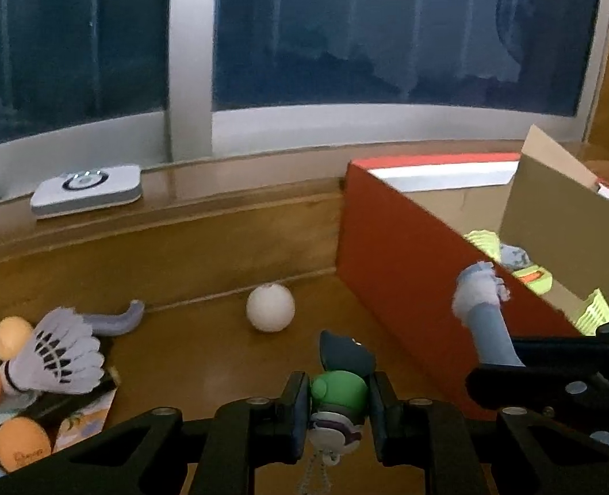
The spot at pixel (251, 173): more than 1000 mm from the lens or not? Reply YES or NO.
=> NO
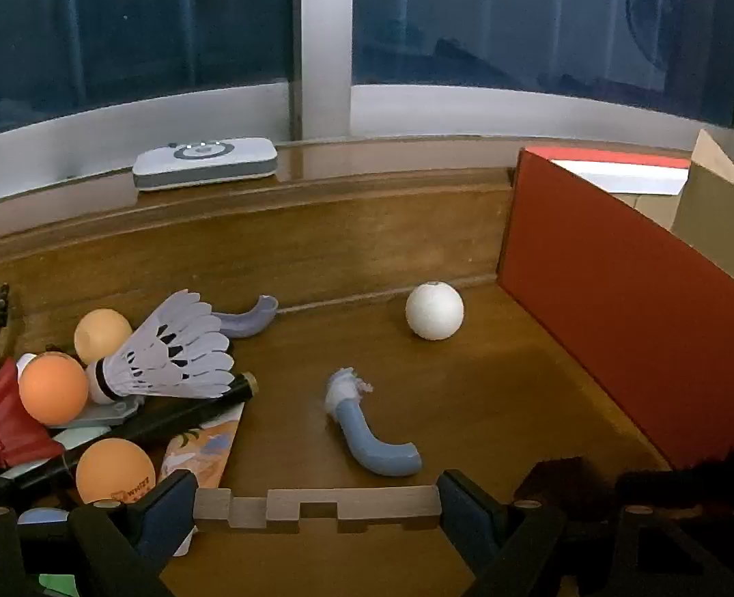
The spot at pixel (655, 292): more than 100 mm from the lens or not? Reply YES or NO.
=> YES
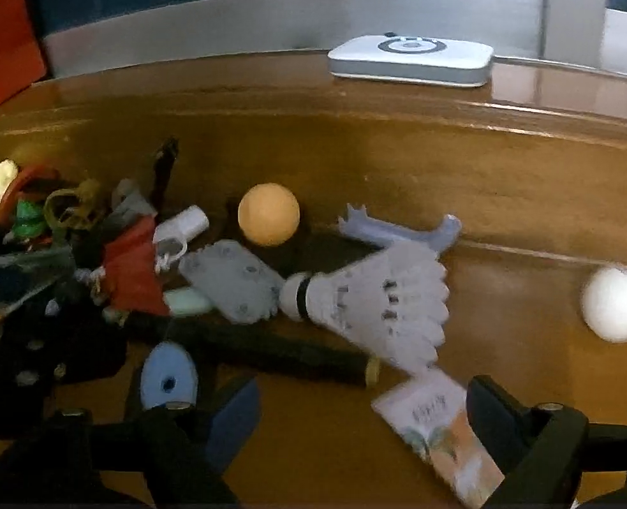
The spot at pixel (268, 231): more than 700 mm from the lens or not? Reply YES or NO.
=> NO
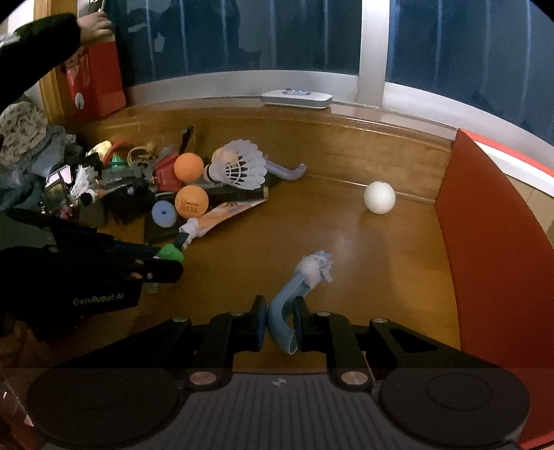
The spot at pixel (443, 184): more than 220 mm from the lens or not? Reply YES or NO.
=> YES
